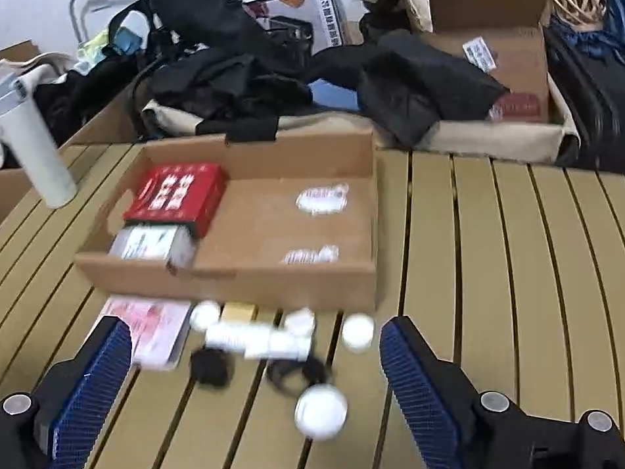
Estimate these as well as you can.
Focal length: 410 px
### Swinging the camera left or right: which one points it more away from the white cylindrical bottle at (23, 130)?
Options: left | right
right

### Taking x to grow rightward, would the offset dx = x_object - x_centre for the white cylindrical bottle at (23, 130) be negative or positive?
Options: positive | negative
negative

